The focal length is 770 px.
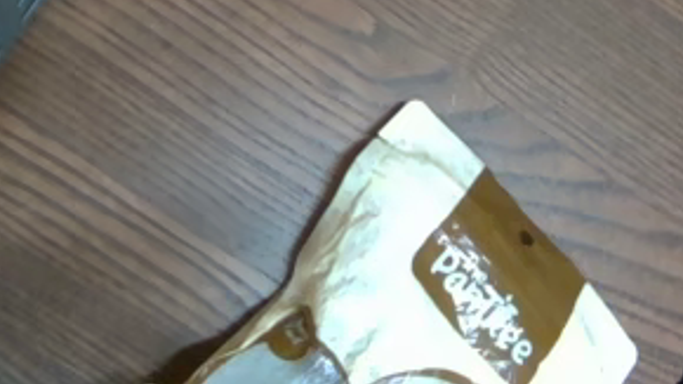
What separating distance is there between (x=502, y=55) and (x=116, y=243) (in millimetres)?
192

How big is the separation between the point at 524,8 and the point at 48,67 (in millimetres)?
217

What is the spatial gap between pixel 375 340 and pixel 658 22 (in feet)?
0.70

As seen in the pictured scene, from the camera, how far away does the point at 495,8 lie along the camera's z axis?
0.36 m

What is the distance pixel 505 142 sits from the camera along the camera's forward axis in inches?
13.91

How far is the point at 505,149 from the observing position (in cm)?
35.3

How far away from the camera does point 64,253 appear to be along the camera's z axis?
306 mm

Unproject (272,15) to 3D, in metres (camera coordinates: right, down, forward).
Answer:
(-0.031, -0.078, 0.331)

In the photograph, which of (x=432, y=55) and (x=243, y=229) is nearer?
(x=243, y=229)

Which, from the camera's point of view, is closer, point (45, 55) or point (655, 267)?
point (45, 55)

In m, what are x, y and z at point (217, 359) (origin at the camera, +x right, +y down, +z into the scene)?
(-0.047, 0.063, 0.297)

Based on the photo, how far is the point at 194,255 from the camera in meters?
0.32

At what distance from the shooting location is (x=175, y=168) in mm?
318

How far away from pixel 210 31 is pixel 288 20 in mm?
35

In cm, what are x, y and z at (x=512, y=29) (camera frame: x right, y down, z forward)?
(8.0, -7.7, 35.8)

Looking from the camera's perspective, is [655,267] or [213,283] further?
[655,267]

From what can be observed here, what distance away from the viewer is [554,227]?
0.36 m

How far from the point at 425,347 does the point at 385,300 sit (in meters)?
0.02

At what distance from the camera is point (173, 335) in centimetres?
31.4

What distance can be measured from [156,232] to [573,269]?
0.18 m

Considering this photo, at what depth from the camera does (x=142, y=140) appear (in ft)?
1.03
